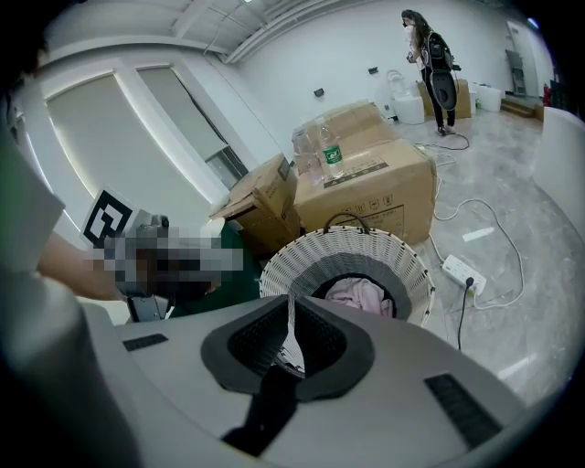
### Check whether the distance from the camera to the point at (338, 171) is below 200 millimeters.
no

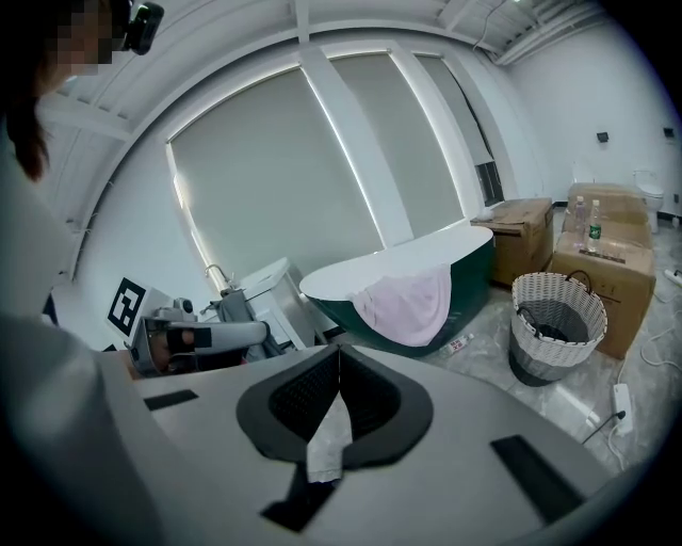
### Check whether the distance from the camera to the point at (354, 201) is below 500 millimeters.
no

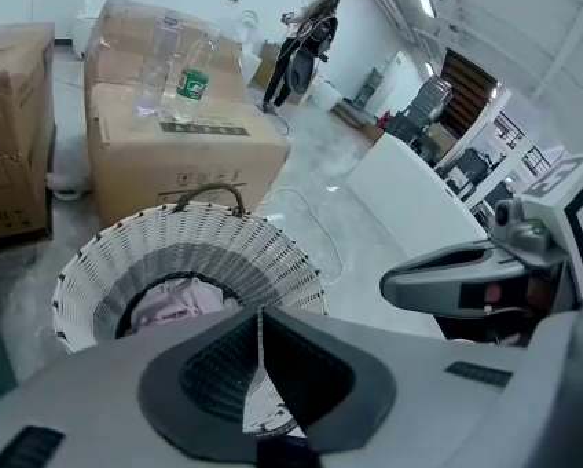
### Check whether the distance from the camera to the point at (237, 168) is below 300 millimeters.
no

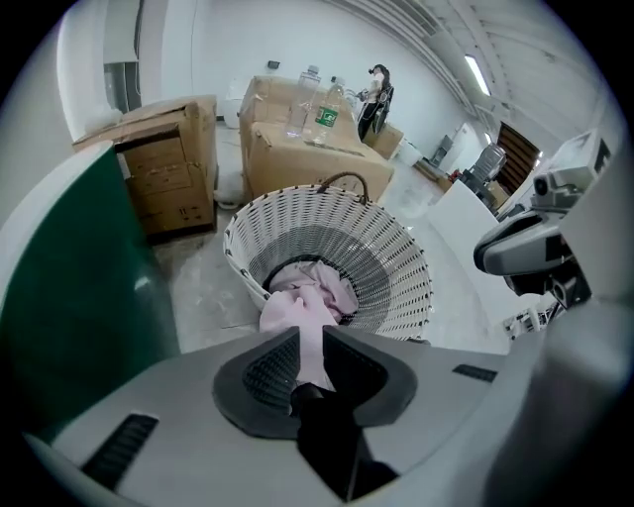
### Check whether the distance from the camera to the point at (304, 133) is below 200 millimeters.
no

